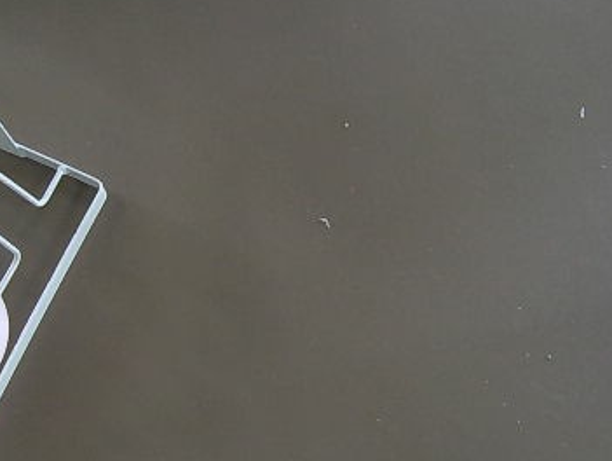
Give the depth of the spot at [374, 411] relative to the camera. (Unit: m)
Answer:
0.449 m
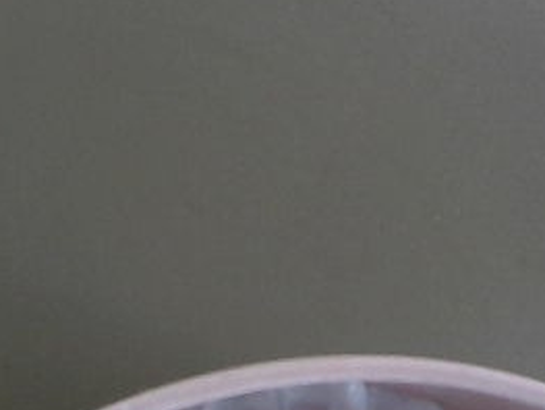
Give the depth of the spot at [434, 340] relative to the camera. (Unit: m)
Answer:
0.249 m
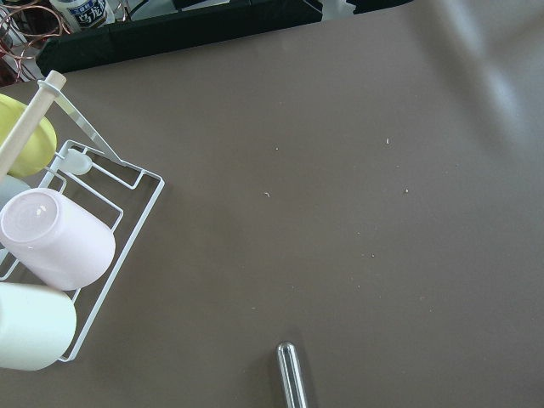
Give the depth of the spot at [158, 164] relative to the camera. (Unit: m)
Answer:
0.504 m
